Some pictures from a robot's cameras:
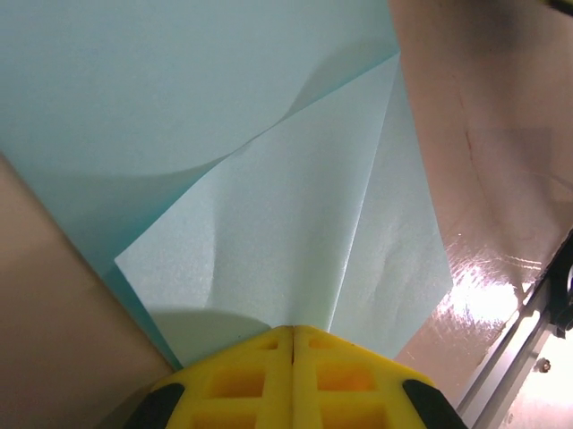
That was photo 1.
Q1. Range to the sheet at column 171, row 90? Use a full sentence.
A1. From the lens, the sheet at column 171, row 90 is about 6.7 cm away.

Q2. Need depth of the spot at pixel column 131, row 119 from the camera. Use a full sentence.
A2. Along the camera's viewing axis, the spot at pixel column 131, row 119 is 6.3 cm out.

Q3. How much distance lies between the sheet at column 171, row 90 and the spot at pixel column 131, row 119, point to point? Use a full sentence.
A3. The sheet at column 171, row 90 and the spot at pixel column 131, row 119 are 1.0 cm apart.

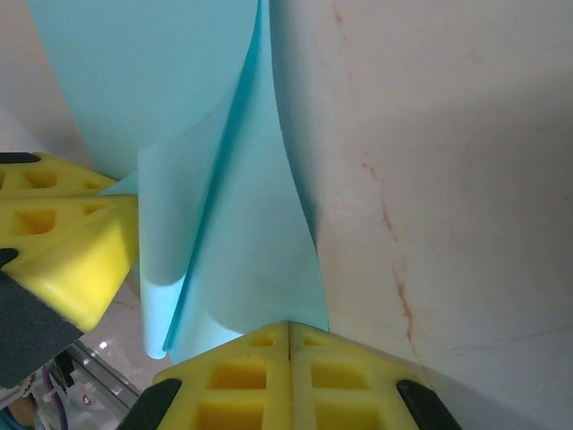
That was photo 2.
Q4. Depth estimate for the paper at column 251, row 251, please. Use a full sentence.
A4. From the viewpoint of this photo, the paper at column 251, row 251 is 8.8 cm away.

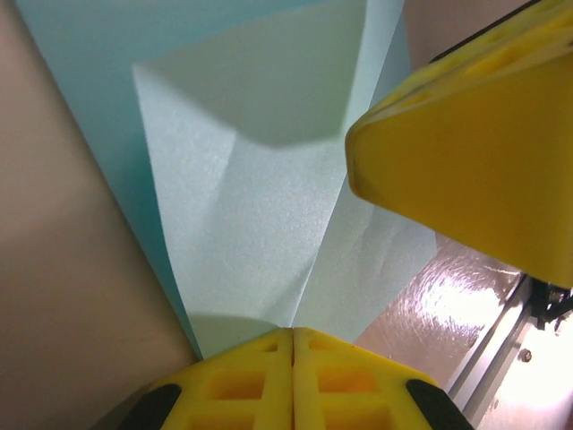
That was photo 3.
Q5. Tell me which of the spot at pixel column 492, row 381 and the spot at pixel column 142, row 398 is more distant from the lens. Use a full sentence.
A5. Of the spot at pixel column 492, row 381 and the spot at pixel column 142, row 398, the more remote from the camera is the spot at pixel column 492, row 381.

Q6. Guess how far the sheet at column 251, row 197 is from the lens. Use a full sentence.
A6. The sheet at column 251, row 197 appears at a camera distance of 7.9 cm.

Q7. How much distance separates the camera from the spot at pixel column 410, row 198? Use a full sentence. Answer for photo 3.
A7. The spot at pixel column 410, row 198 is at a depth of 6.5 cm.

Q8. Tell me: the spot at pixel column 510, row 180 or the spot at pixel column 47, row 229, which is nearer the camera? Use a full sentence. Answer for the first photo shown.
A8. Between the spot at pixel column 510, row 180 and the spot at pixel column 47, row 229, the one more in the foreground is the spot at pixel column 47, row 229.

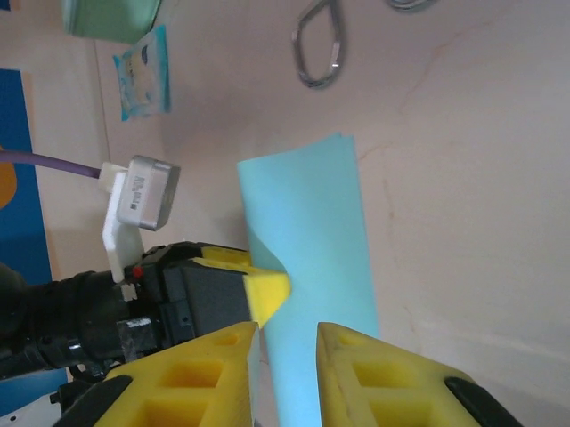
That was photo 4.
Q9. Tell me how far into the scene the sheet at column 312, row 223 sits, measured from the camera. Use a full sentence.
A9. The depth at the sheet at column 312, row 223 is 22.5 cm.

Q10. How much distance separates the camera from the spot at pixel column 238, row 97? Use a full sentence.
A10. In this image, the depth of the spot at pixel column 238, row 97 is roughly 27.9 cm.

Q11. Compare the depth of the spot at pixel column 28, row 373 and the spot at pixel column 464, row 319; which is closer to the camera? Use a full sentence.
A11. Of the spot at pixel column 28, row 373 and the spot at pixel column 464, row 319, nearest the camera position is the spot at pixel column 464, row 319.

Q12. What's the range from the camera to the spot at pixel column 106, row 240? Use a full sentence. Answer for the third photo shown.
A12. Measured from the camera, the spot at pixel column 106, row 240 is 6.2 cm away.

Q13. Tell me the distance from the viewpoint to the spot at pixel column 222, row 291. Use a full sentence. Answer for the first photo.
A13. The camera sees the spot at pixel column 222, row 291 at a depth of 8.0 cm.

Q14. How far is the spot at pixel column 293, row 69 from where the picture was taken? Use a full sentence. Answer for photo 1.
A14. The spot at pixel column 293, row 69 has a depth from the camera of 8.3 cm.

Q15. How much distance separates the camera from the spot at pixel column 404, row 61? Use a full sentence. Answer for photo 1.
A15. From the lens, the spot at pixel column 404, row 61 is about 10.9 cm away.

